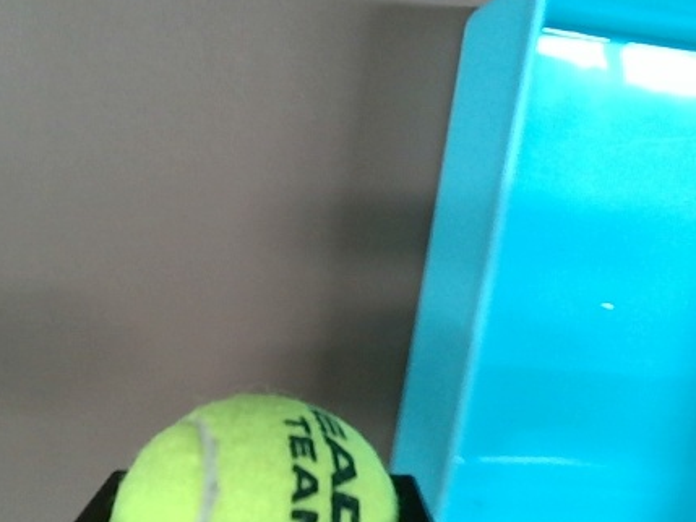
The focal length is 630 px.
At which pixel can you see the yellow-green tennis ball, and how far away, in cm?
(255,521), 11.4 cm

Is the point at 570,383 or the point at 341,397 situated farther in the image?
the point at 570,383

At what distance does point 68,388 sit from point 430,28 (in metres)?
0.262

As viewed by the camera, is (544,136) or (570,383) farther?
(570,383)

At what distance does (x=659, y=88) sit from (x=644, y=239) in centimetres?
8.2

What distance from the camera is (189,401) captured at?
33.7 centimetres

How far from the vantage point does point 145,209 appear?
12.12 inches

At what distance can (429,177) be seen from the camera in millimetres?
330

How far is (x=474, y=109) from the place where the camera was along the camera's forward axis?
0.285 m

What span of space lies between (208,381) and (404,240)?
0.428ft

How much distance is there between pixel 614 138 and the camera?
1.126 ft

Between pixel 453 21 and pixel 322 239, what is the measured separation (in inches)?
4.92

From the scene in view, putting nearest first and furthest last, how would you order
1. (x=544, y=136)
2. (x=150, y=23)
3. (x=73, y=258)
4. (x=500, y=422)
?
(x=150, y=23), (x=73, y=258), (x=544, y=136), (x=500, y=422)

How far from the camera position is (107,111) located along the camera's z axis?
293mm

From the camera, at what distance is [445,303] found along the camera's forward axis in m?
0.295

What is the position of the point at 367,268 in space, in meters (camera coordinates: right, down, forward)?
(0.010, 0.004, 0.336)

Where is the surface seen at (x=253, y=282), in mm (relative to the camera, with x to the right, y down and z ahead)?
(-50, 12, 327)

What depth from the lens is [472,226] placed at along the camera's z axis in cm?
26.9
